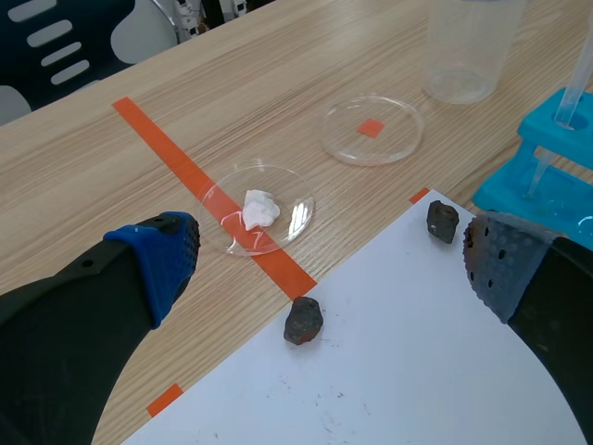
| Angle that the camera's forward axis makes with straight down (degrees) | 39 |
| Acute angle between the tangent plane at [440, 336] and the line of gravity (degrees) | 89 |
